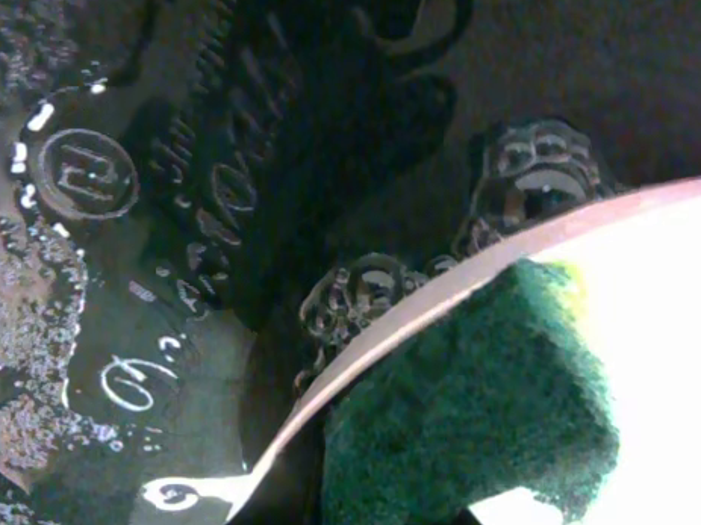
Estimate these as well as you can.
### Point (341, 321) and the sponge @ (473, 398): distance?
2.9 centimeters

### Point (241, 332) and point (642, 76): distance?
7.9 centimeters

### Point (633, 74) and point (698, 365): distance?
6.6 centimeters

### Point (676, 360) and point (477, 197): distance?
5.9 centimeters

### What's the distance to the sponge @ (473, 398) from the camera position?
6.9 centimeters

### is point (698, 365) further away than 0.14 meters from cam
No

